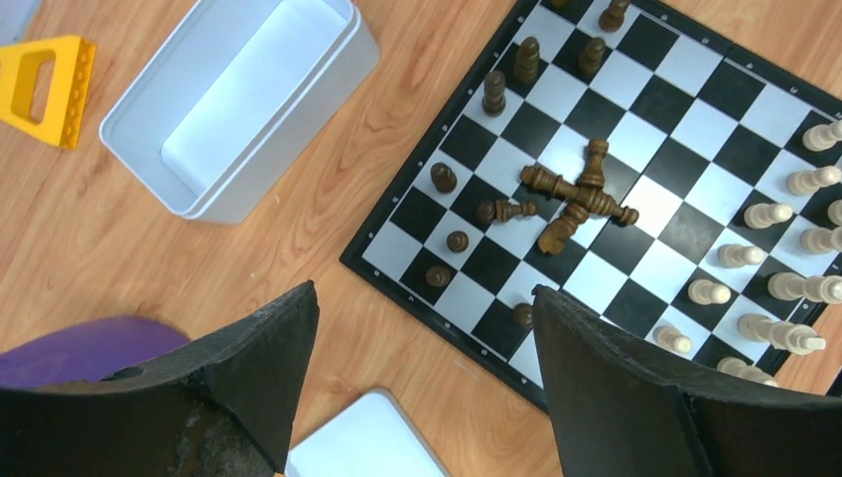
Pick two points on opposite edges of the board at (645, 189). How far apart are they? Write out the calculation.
Real size: about 27.9 cm
Opposite edges: (509, 385), (744, 49)
Size in the image = sqrt((744 - 509)^2 + (385 - 49)^2) = 410 px
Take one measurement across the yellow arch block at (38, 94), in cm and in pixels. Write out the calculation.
Real size: about 8.4 cm
Opposite edges: (31, 135), (49, 39)
Size in the image = sqrt((49 - 31)^2 + (135 - 39)^2) = 98 px
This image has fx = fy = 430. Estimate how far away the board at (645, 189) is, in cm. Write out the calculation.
Depth = focal length * real size / size in the image = 430 * 27.9 / 410 = 29.3 cm
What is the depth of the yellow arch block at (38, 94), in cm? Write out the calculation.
Depth = focal length * real size / size in the image = 430 * 8.4 / 98 = 36.9 cm
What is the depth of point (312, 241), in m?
0.340
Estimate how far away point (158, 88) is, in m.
0.318
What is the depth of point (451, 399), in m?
0.319
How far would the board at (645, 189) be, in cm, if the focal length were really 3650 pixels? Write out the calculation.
Depth = focal length * real size / size in the image = 3650 * 27.9 / 410 = 248.4 cm
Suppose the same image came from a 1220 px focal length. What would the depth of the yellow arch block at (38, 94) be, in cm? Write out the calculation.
Depth = focal length * real size / size in the image = 1220 * 8.4 / 98 = 104.6 cm
